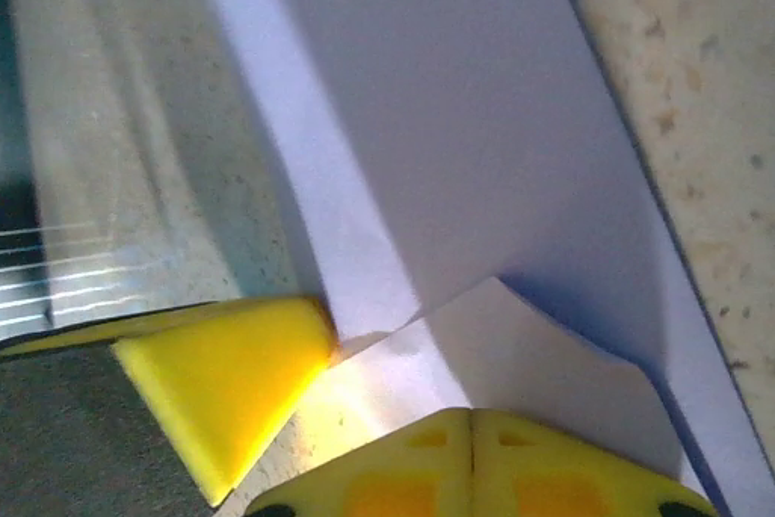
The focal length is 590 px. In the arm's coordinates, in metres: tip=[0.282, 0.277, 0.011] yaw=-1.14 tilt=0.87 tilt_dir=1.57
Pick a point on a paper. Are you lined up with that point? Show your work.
Paper: at (441, 123)
Spot straight below the gripper: (495, 430)
Gap right in the picture: about -0.011 m
Gap up in the picture: about 0.049 m
Picture right, in the arm's axes = (cos(yaw), sin(yaw)) = (cos(-1.14), sin(-1.14)) = (0.418, -0.909)
Picture up, in the arm's axes = (-sin(yaw), cos(yaw)) = (0.909, 0.418)
Move = gap right * picture right + gap up * picture up = -0.011 * (0.418, -0.909) + 0.049 * (0.909, 0.418) = (0.040, 0.030) m
Goal = tip + move = (0.282, 0.277) + (0.040, 0.030) = (0.322, 0.307) m
Distance to move = sqrt(0.040^2 + 0.030^2) = 0.050 m
Lined up (within 0.02 m)? 0.050 >= 0.02, so no
